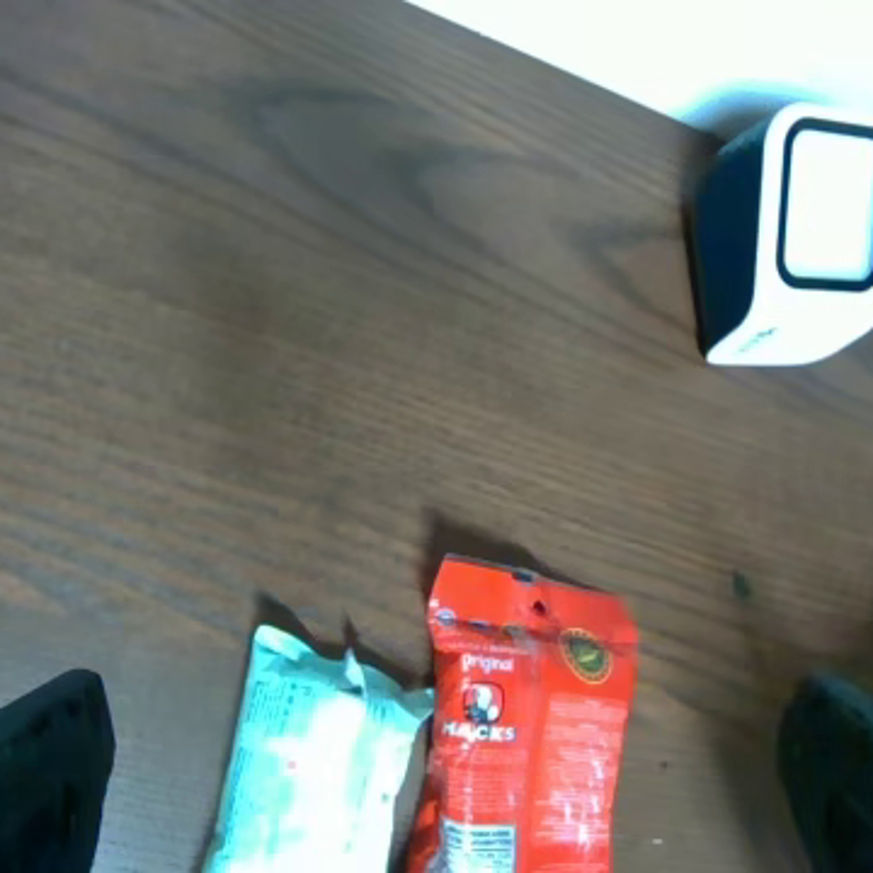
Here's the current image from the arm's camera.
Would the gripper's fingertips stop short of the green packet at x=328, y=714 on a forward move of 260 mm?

No.

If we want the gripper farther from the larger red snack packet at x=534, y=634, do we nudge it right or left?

Left.

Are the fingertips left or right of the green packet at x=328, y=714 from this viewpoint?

Right.

